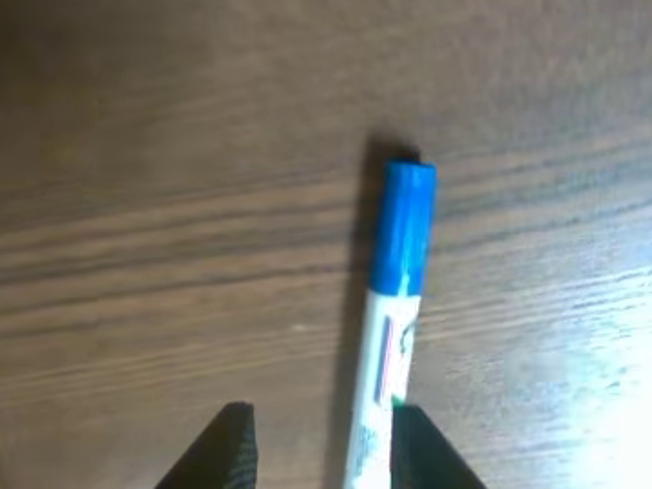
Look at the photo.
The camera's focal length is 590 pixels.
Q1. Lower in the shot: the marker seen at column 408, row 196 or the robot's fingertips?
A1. the robot's fingertips

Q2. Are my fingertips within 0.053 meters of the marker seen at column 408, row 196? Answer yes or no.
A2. no

